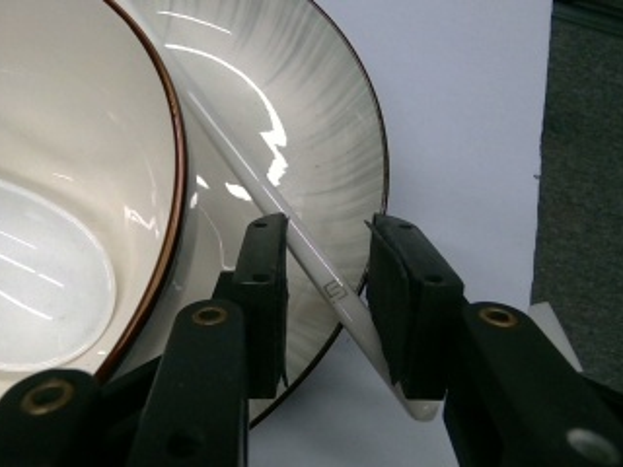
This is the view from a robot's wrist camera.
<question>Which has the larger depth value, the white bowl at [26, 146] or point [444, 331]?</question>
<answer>the white bowl at [26, 146]</answer>
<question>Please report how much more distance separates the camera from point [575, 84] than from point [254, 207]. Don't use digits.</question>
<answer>eight hundred sixty-eight millimetres</answer>
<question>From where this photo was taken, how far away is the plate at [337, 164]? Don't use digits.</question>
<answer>one hundred thirty-seven millimetres</answer>
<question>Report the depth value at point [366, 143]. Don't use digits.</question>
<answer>one hundred thirty millimetres</answer>
